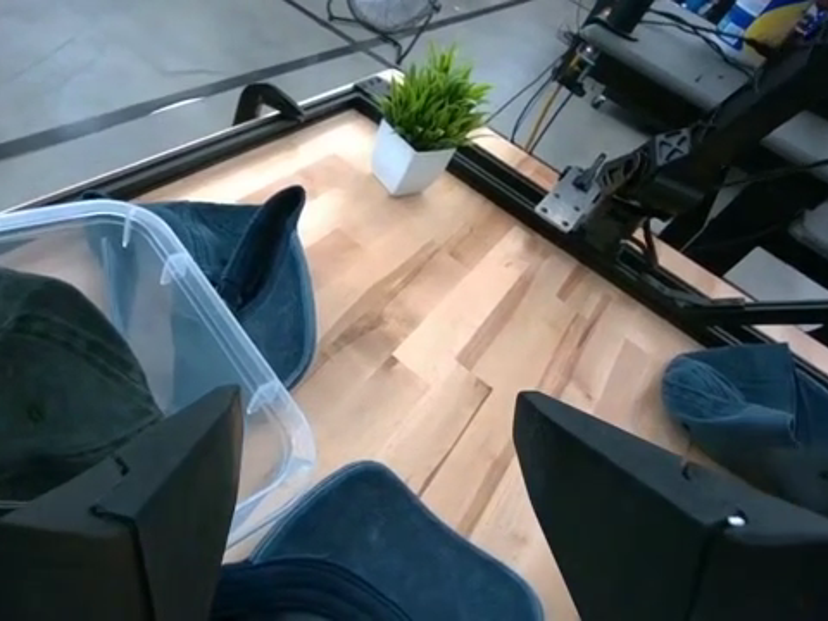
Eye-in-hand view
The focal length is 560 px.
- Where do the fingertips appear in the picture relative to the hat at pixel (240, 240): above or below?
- below
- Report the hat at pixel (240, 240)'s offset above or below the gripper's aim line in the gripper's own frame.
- down by 4.3 centimetres
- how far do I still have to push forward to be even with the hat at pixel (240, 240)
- about 35.2 centimetres
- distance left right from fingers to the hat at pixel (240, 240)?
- left by 9.0 centimetres
